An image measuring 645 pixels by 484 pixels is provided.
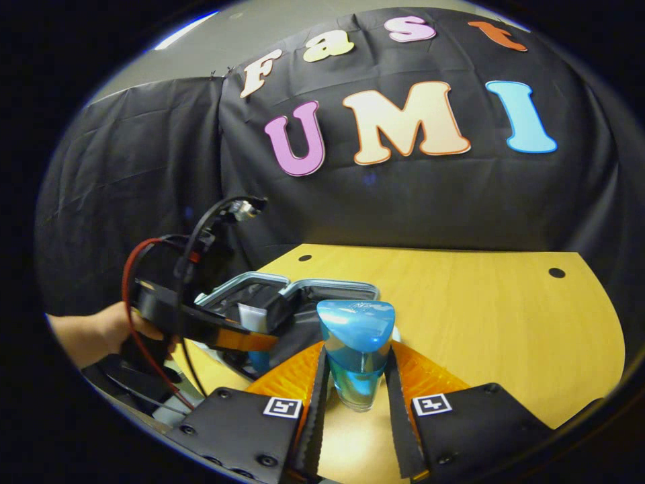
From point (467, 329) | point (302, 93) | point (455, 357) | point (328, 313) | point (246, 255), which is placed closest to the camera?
point (328, 313)

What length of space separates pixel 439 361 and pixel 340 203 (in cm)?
64.5

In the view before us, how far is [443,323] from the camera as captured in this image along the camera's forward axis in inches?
14.16

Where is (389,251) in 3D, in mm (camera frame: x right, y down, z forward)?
(243, 37, 752)

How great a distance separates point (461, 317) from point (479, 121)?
0.634 meters

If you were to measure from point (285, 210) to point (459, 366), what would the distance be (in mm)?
859

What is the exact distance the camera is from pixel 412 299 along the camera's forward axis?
46.6 centimetres

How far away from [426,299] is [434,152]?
1.601ft

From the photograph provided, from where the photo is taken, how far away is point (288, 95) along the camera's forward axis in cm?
67.4

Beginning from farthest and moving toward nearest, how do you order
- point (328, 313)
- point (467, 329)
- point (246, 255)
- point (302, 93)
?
point (246, 255), point (302, 93), point (467, 329), point (328, 313)

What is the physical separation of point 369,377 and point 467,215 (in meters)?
0.655

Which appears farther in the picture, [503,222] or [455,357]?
[503,222]

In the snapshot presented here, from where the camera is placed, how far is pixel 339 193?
75.2 cm

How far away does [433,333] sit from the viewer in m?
0.345

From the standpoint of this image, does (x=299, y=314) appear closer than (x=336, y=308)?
No

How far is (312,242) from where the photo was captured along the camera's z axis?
0.923 meters

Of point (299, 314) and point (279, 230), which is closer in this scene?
point (299, 314)

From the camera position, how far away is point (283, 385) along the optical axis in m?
0.085

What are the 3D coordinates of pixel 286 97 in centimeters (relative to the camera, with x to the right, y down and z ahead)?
(-17.5, -66.2, 68.1)

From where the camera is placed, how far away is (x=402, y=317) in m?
0.418

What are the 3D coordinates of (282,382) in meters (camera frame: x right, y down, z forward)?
(-0.024, 0.081, 0.087)

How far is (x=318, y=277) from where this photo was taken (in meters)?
0.692

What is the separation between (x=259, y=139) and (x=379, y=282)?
32.26 inches
